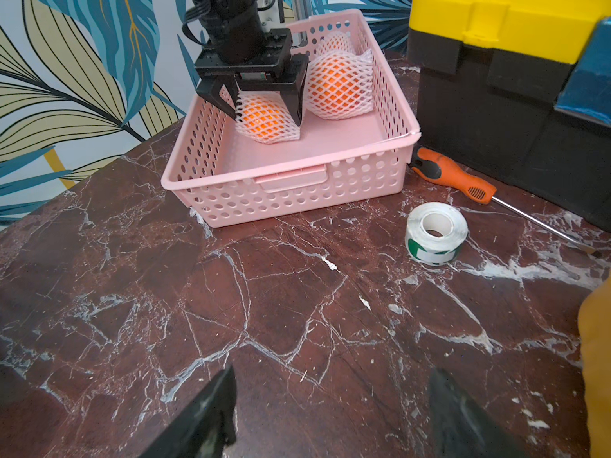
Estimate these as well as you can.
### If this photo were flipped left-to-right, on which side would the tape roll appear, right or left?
left

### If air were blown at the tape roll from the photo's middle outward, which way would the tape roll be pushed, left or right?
right

